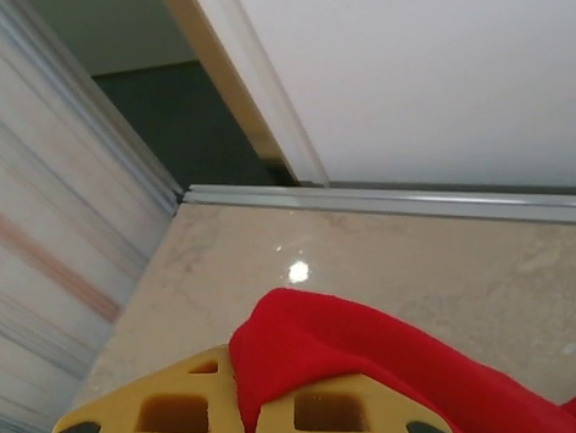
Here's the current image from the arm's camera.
1. Say the depth of the surface at (510, 367). Answer in centimeters.
I'd estimate 53.4 cm.
2. If I'm looking through this camera, how far away is the surface at (269, 211)? Answer in centimeters.
I'd say 80.8 cm.
3. Figure out the depth difference between the surface at (473, 131) and the closer surface at (512, 68)
Answer in centimeters.
by 9.8 cm
4. The surface at (544, 61) closer than the surface at (183, 54)? Answer yes or no.
yes
5. camera to the surface at (90, 29) distance pls
Answer in centimeters.
It's 297.7 cm away.
6. Estimate the true distance between the surface at (183, 54) and the surface at (512, 68). Answer in centimeters.
About 266.3 cm, straight-line.
